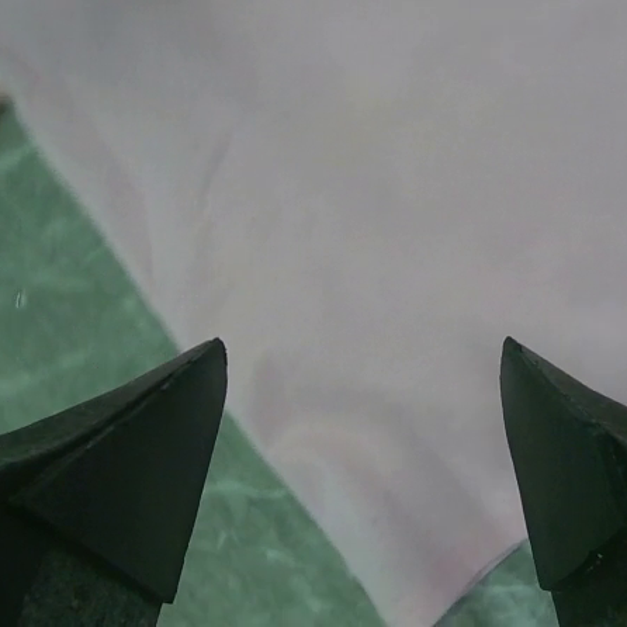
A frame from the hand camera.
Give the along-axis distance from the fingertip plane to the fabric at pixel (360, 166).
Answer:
12.2 cm
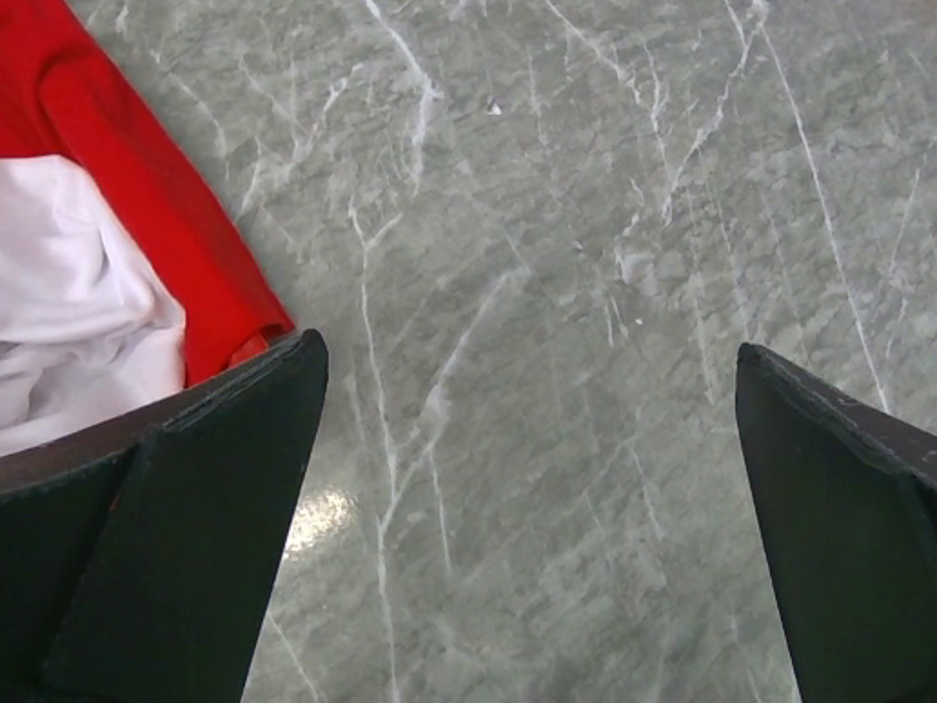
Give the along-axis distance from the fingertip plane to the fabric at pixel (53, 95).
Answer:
16.5 cm
